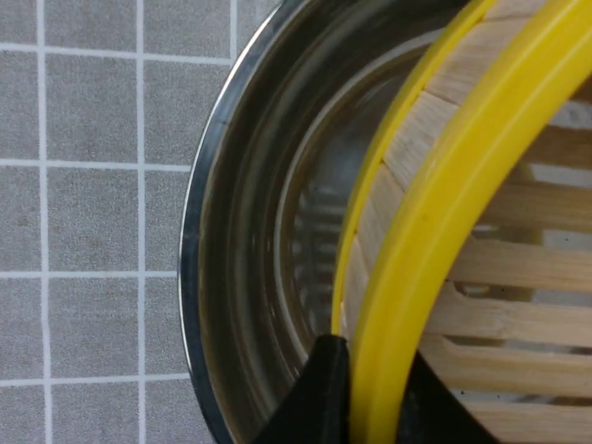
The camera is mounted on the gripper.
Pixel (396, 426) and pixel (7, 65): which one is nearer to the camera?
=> pixel (396, 426)
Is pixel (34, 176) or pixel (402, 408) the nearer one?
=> pixel (402, 408)
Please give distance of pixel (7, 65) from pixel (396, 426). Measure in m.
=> approx. 0.235 m
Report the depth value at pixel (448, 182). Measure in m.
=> approx. 0.069 m
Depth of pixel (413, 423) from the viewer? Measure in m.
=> approx. 0.080 m
